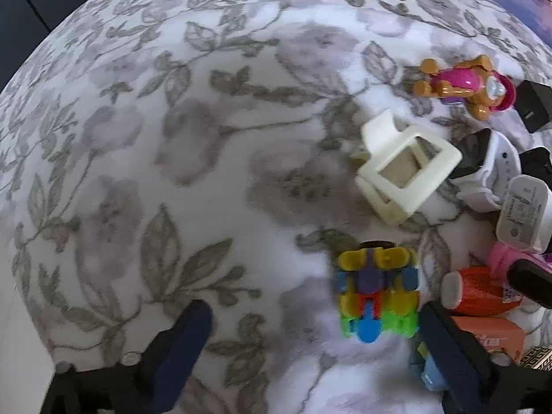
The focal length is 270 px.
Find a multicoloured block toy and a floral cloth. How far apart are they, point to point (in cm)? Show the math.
Multicoloured block toy: at (379, 278), depth: about 10.4 cm
Floral cloth: at (173, 143), depth: about 14.8 cm
Offset across the image: about 13.6 cm
Depth offset = 14.8 - 10.4 = 4.4 cm
Total distance = sqrt(offset across the image^2 + depth offset^2) = sqrt(13.6^2 + 4.4^2) = 14.3 cm
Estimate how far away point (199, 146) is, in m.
0.149
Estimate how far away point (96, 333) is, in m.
0.120
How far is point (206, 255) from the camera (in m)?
0.135
